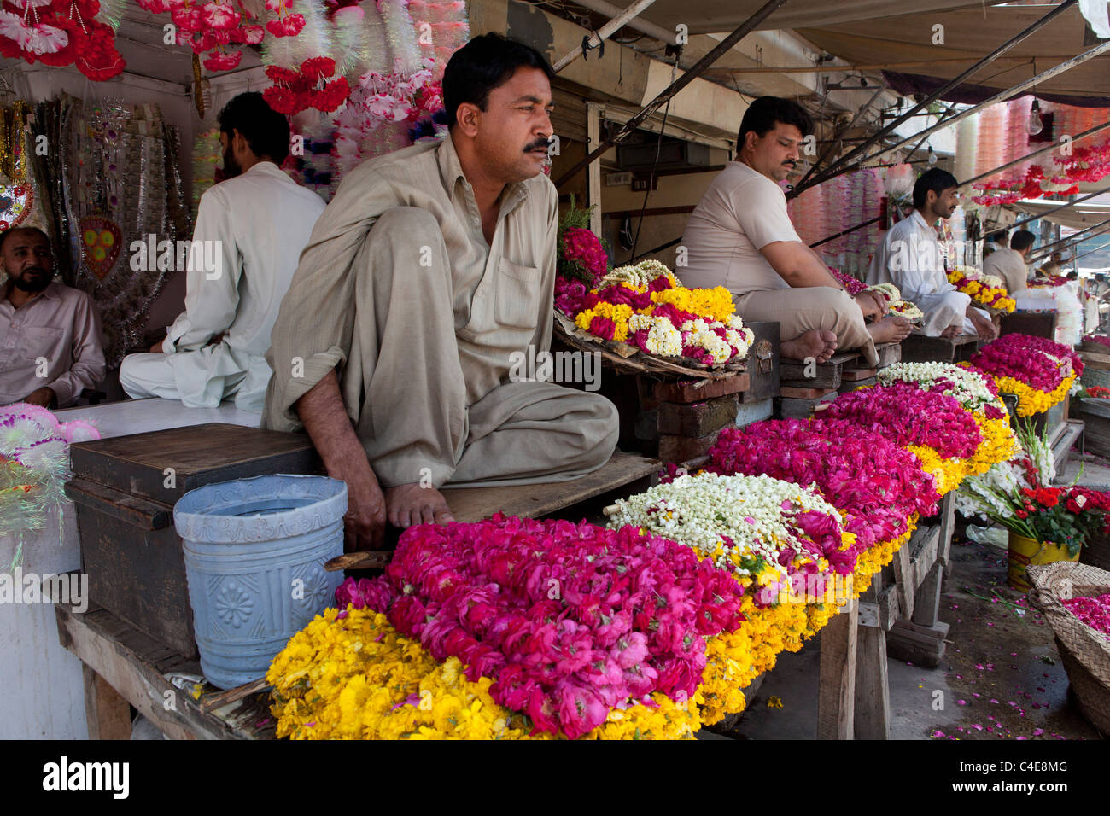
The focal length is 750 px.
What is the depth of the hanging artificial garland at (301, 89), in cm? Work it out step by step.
Edge pixels: (262, 94), (349, 86)
Real size: about 39.1 cm
Apparent size = sqrt((349 - 262)^2 + (94 - 86)^2) = 87 px
Depth = focal length * real size / apparent size = 750 * 39.1 / 87 = 337.1 cm
